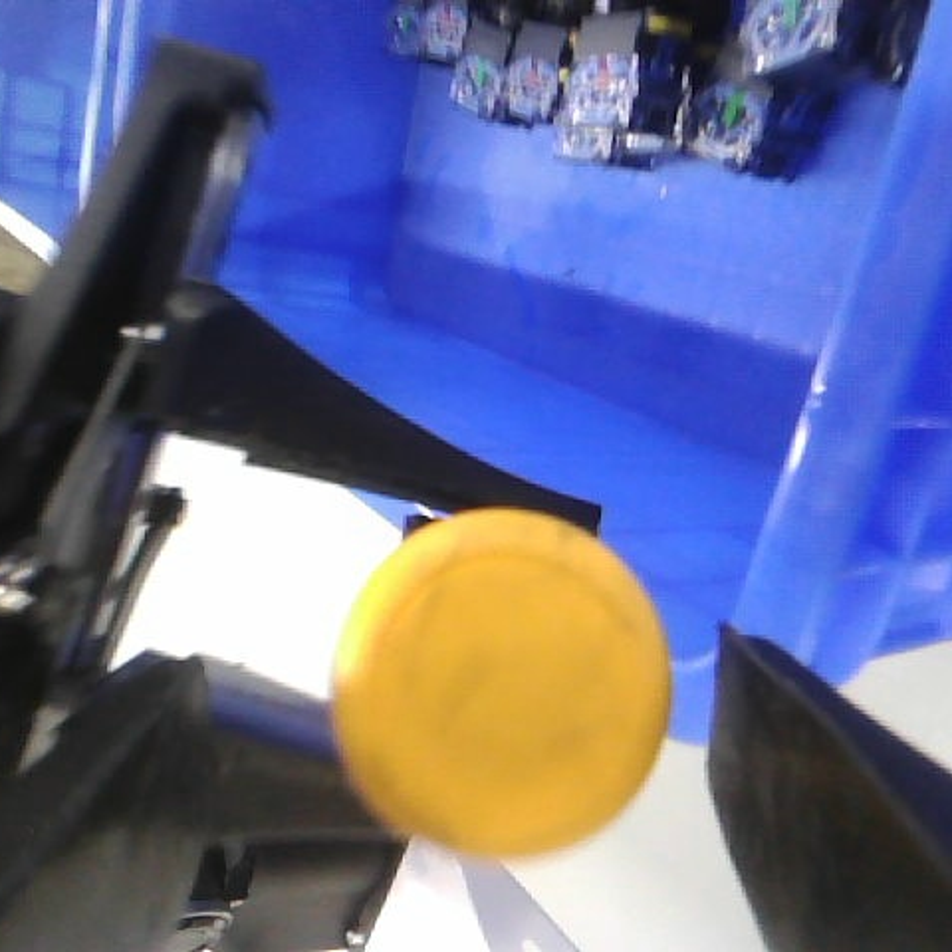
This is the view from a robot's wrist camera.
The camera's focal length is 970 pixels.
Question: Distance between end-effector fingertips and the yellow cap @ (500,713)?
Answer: 1.2 cm

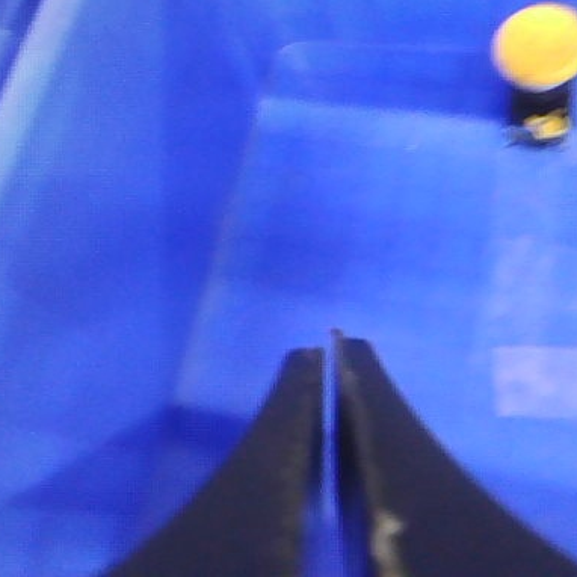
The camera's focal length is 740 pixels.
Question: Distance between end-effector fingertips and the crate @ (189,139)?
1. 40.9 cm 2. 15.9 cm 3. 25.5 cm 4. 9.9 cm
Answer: 3

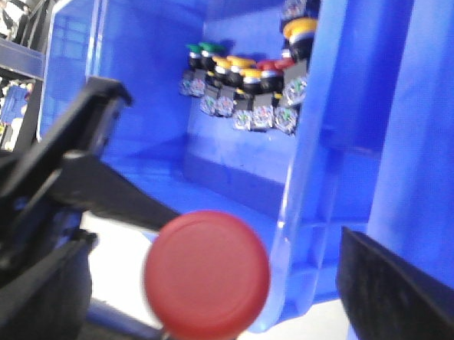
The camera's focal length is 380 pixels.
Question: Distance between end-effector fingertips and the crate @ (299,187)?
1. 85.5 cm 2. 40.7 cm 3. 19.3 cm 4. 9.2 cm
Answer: 4

